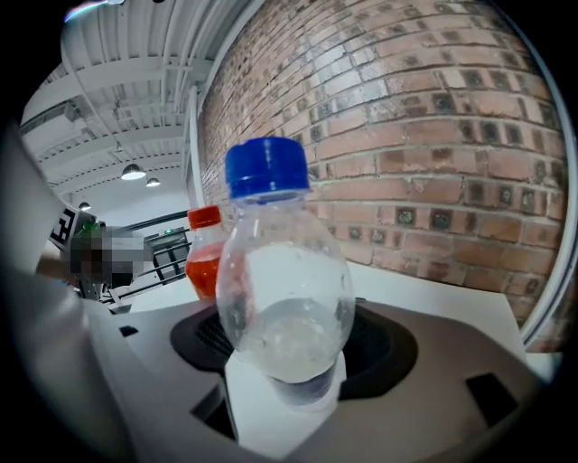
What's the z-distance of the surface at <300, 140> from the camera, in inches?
~16.3 in
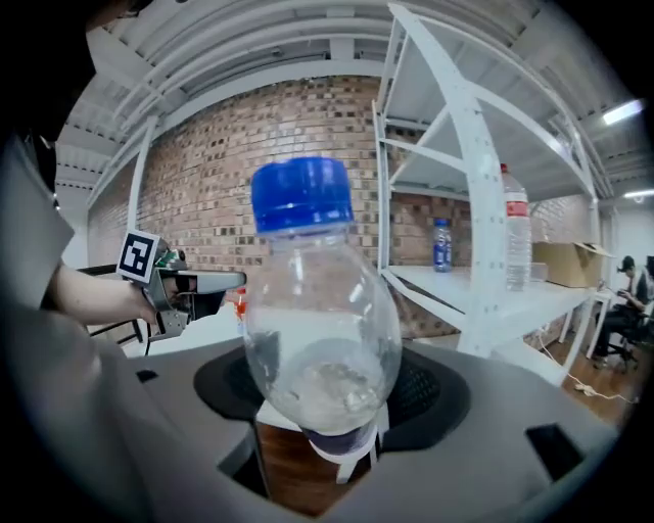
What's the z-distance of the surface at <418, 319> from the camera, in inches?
~30.8 in
